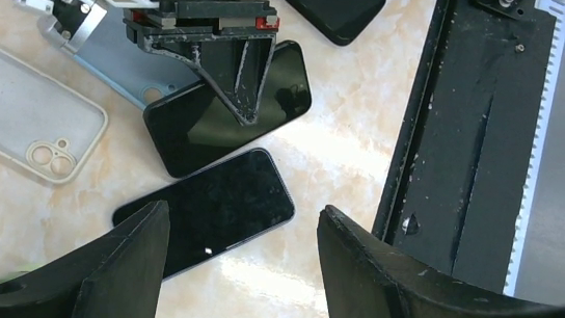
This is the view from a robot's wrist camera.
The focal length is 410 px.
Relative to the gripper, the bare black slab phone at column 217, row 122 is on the left.
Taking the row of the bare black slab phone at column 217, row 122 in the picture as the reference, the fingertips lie below it.
